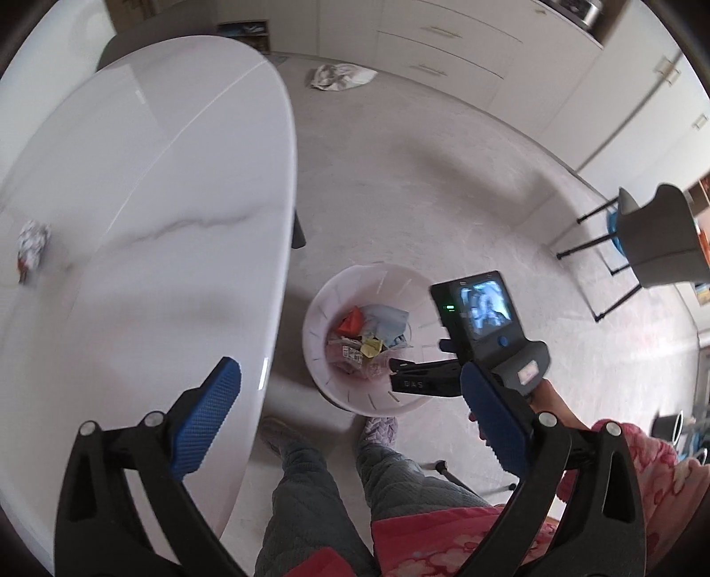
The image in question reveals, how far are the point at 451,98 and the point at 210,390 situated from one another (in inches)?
76.73

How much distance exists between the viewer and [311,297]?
0.974m

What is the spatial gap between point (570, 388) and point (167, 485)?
1497mm

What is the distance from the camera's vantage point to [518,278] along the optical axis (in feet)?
3.476

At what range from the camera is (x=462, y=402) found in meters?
0.900

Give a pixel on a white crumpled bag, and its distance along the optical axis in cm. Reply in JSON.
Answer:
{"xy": [342, 77], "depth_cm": 125.9}

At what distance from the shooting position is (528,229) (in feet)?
3.738

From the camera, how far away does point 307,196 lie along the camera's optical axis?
1087 mm

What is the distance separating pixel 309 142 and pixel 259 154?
1102 mm

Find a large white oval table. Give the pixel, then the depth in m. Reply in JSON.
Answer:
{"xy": [133, 213], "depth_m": 0.210}

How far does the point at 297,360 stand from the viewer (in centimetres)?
91.1

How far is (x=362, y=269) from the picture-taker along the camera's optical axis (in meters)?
0.460

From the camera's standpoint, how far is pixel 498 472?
82.5 centimetres

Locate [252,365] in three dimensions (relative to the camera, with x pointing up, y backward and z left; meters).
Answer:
(-0.056, -0.184, 0.071)

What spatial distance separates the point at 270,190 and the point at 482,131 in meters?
1.633

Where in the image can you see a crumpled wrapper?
(32, 242)

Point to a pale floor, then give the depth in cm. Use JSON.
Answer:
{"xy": [422, 178], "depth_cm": 115.5}

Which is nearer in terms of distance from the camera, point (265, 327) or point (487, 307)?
point (265, 327)

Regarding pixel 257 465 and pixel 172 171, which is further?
pixel 257 465

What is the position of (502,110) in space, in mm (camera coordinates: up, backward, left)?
(1125, -1248, -966)

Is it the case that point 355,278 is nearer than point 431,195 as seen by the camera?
Yes
